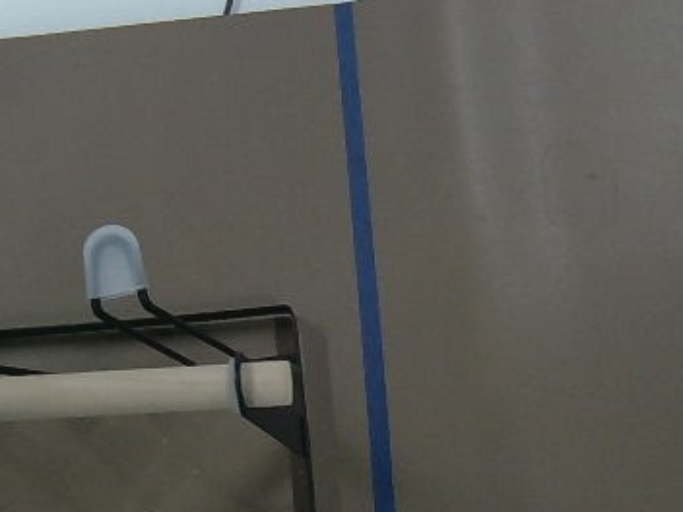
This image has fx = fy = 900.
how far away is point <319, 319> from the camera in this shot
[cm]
Roughly 45.6 centimetres from the viewpoint.

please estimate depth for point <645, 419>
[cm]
43.2 centimetres, roughly.

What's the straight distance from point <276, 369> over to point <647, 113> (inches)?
About 11.6 inches apart.

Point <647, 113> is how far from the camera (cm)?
47.9 centimetres or so.

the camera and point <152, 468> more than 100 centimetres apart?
no

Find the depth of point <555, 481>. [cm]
Approximately 42.5 centimetres.

